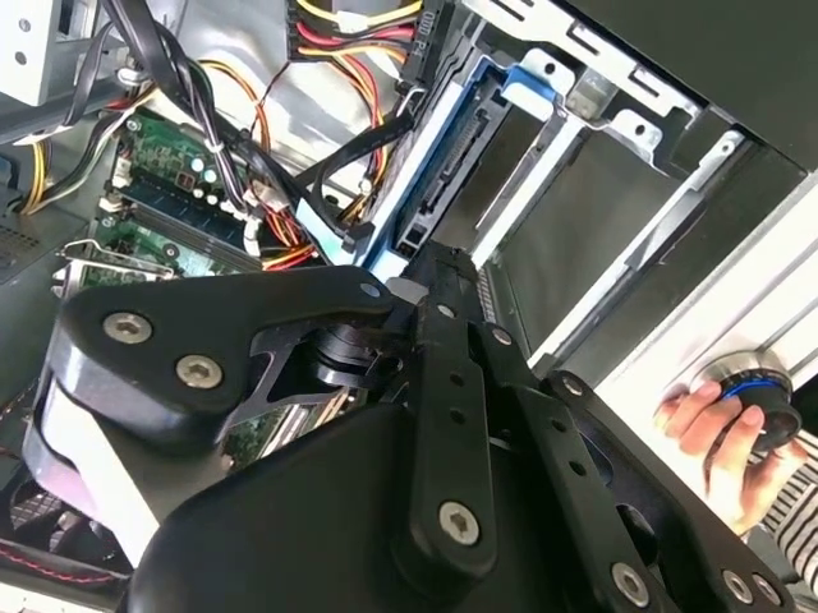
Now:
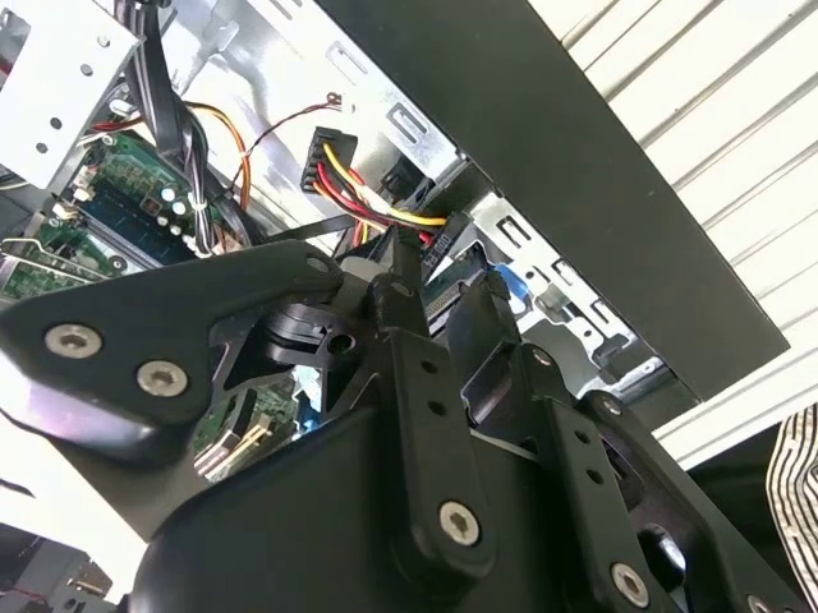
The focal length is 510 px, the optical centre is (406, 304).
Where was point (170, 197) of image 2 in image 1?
[200, 167]
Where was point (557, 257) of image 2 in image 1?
[571, 20]
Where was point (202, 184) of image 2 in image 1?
[214, 125]
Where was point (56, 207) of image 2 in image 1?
[102, 202]
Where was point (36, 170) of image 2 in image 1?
[22, 86]
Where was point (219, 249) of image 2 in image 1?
[249, 196]
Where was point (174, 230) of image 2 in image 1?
[211, 200]
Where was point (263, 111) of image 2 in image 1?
[267, 58]
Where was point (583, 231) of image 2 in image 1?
out of view
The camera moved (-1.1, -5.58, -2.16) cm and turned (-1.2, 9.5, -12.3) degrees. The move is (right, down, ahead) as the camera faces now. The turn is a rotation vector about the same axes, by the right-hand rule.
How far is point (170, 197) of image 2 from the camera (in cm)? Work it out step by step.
Match in image 1: (200, 167)
Lens distortion: small
Corrected for the turn = (200, 167) rotated by (1.2, -9.5, 12.3) degrees = (132, 90)
Disparity in y = 90 - 197 = -107 px
Pixels from centre = 90 - 304 = -214 px
Depth = (focal length * move down - pixels from centre * move ahead) / disparity = (510 * (-5.58) - (-214) * (-2.16)) / (-107) = (-2845.8 - 462.24) / (-107) = -3308.04 / (-107) = 30.9 cm
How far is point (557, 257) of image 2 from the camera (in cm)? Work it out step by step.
Match in image 1: (571, 20)
Lens distortion: small
Corrected for the turn = (571, 20) rotated by (1.2, -9.5, 12.3) degrees = (538, 51)
Disparity in y = 51 - 257 = -206 px
Pixels from centre = 51 - 304 = -253 px
Depth = (focal length * move down - pixels from centre * move ahead) / disparity = (510 * (-5.58) - (-253) * (-2.16)) / (-206) = (-2845.8 - 546.48) / (-206) = -3392.28 / (-206) = 16.5 cm
